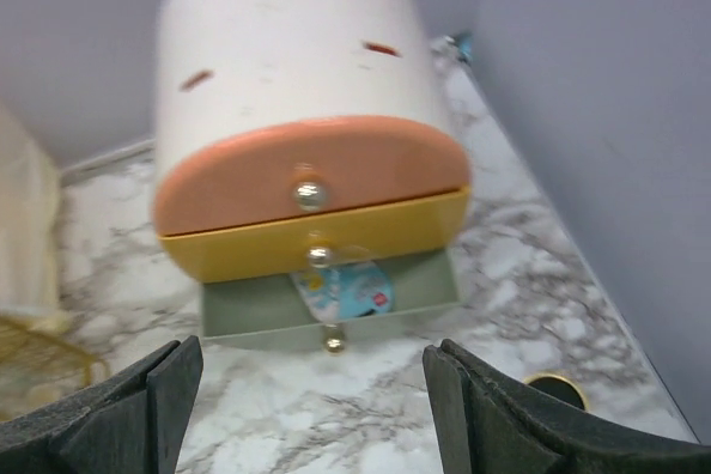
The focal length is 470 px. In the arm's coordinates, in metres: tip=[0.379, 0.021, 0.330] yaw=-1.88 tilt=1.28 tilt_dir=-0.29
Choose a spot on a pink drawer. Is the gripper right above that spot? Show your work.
Pink drawer: at (305, 174)
Spot straight below the gripper: (355, 444)
Offset right in the picture ≈ -0.016 m
Offset up in the picture ≈ 0.135 m
Picture right, in the arm's axes = (cos(yaw), sin(yaw)) = (cos(-1.88), sin(-1.88)) = (-0.304, -0.953)
Picture up, in the arm's axes = (-sin(yaw), cos(yaw)) = (0.953, -0.304)
Move = offset right × picture right + offset up × picture up = -0.016 × (-0.304, -0.953) + 0.135 × (0.953, -0.304) = (0.134, -0.026) m
Target = tip + move = (0.379, 0.021) + (0.134, -0.026) = (0.513, -0.005) m
Distance to move = √(0.134² + (-0.026)²) = 0.136 m
Lined up (within 0.02 m)? 0.136 ≥ 0.02, so no
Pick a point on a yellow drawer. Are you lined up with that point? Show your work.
Yellow drawer: at (317, 234)
Spot straight below the gripper: (355, 444)
Offset right in the picture ≈ -0.017 m
Offset up in the picture ≈ 0.131 m
Picture right, in the arm's axes = (cos(yaw), sin(yaw)) = (cos(-1.88), sin(-1.88)) = (-0.304, -0.953)
Picture up, in the arm's axes = (-sin(yaw), cos(yaw)) = (0.953, -0.304)
Move = offset right × picture right + offset up × picture up = -0.017 × (-0.304, -0.953) + 0.131 × (0.953, -0.304) = (0.130, -0.024) m
Target = tip + move = (0.379, 0.021) + (0.130, -0.024) = (0.509, -0.003) m
Distance to move = √(0.130² + (-0.024)²) = 0.132 m
Lined up (within 0.02 m)? 0.132 ≥ 0.02, so no
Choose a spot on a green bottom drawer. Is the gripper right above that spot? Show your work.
Green bottom drawer: at (257, 311)
Spot straight below the gripper: (355, 444)
Offset right in the picture ≈ -0.086 m
Offset up in the picture ≈ 0.116 m
Picture right, in the arm's axes = (cos(yaw), sin(yaw)) = (cos(-1.88), sin(-1.88)) = (-0.304, -0.953)
Picture up, in the arm's axes = (-sin(yaw), cos(yaw)) = (0.953, -0.304)
Move = offset right × picture right + offset up × picture up = -0.086 × (-0.304, -0.953) + 0.116 × (0.953, -0.304) = (0.137, 0.047) m
Target = tip + move = (0.379, 0.021) + (0.137, 0.047) = (0.516, 0.068) m
Distance to move = √(0.137² + 0.047²) = 0.145 m
Lined up (within 0.02 m)? 0.145 ≥ 0.02, so no
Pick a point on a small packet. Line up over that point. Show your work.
Small packet: at (346, 289)
Spot straight below the gripper: (355, 444)
Offset right in the picture ≈ -0.002 m
Offset up in the picture ≈ 0.136 m
Picture right, in the arm's axes = (cos(yaw), sin(yaw)) = (cos(-1.88), sin(-1.88)) = (-0.304, -0.953)
Picture up, in the arm's axes = (-sin(yaw), cos(yaw)) = (0.953, -0.304)
Move = offset right × picture right + offset up × picture up = -0.002 × (-0.304, -0.953) + 0.136 × (0.953, -0.304) = (0.130, -0.039) m
Target = tip + move = (0.379, 0.021) + (0.130, -0.039) = (0.509, -0.018) m
Distance to move = √(0.130² + (-0.039)²) = 0.136 m
Lined up before moving (within 0.02 m)? 0.136 ≥ 0.02, so no
